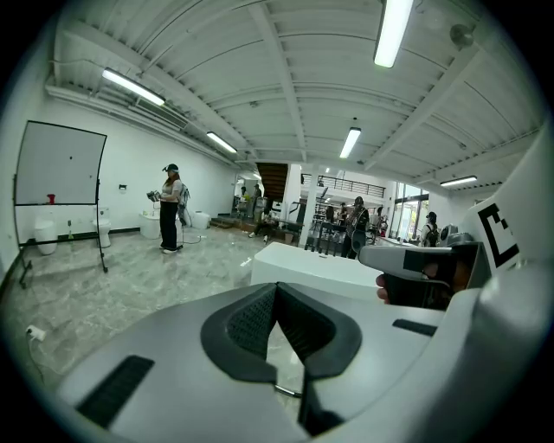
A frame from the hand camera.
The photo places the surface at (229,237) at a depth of 3.69 meters.
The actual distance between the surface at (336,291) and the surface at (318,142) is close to 3.45 meters.
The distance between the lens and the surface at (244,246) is 3.24 meters.
